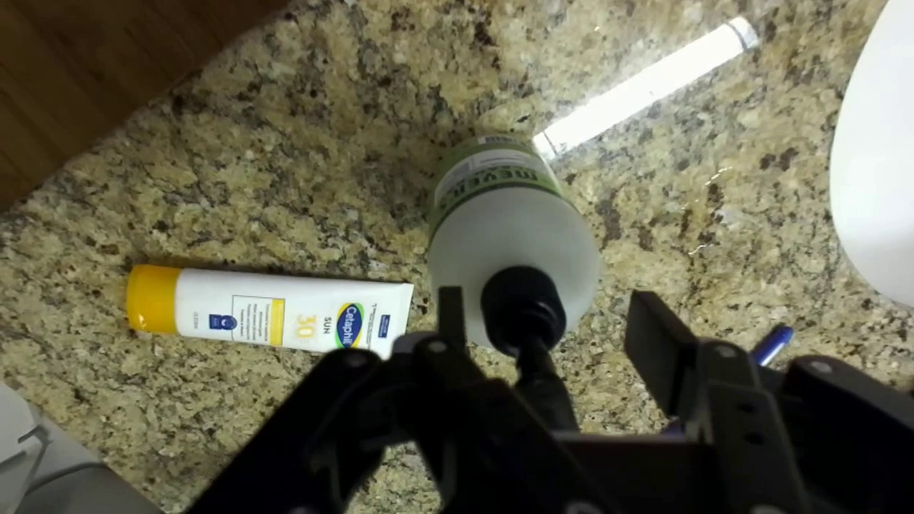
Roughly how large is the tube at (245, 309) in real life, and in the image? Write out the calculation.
Real span ≈ 16.2 cm
Opposite edges: (127, 301), (406, 321)
Span in pixels = √((406 - 127)² + (321 - 301)²) = 280 px
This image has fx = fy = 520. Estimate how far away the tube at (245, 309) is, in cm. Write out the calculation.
Distance = focal length × real span / span in pixels = 520 × 16.2 / 280 = 30.1 cm
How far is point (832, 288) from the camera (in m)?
0.339
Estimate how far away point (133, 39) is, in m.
1.014
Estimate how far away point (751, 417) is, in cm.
9.3
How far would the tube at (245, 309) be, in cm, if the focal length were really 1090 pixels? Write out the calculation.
Distance = focal length × real span / span in pixels = 1090 × 16.2 / 280 = 63.1 cm
